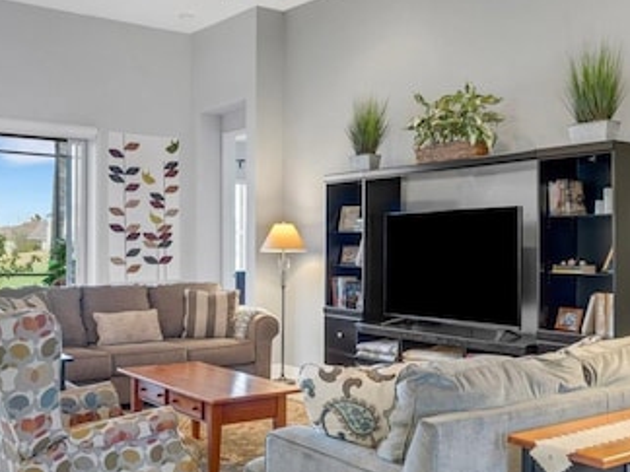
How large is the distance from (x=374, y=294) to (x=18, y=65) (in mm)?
4085

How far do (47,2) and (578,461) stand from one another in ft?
22.2

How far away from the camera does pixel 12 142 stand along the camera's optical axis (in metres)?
8.28

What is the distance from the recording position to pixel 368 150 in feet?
20.5

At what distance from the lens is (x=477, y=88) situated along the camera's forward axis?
218 inches

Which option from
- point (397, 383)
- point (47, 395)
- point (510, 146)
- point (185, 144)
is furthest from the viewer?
point (185, 144)

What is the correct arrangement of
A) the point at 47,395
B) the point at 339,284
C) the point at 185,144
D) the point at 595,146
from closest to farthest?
the point at 47,395 → the point at 595,146 → the point at 339,284 → the point at 185,144

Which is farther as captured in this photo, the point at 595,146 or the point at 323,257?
the point at 323,257

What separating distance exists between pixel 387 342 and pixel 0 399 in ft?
11.5

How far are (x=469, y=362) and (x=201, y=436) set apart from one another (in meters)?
2.94

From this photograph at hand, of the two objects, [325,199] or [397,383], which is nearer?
[397,383]

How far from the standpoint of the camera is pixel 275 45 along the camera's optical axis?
7.43 metres

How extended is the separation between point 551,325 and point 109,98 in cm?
508

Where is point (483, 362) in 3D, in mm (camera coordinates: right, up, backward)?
(508, -383, -2271)

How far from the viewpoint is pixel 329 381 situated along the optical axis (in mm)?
2381

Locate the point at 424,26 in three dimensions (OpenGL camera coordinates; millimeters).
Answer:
(869, 1664, -6000)

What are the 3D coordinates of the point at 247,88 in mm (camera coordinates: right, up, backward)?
(-667, 1462, -7437)

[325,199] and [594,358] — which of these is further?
[325,199]

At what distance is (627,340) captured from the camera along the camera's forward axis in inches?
108

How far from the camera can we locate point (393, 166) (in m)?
5.93

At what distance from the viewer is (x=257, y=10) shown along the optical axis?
7329 mm

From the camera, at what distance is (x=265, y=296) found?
728cm

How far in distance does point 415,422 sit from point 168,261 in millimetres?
6180
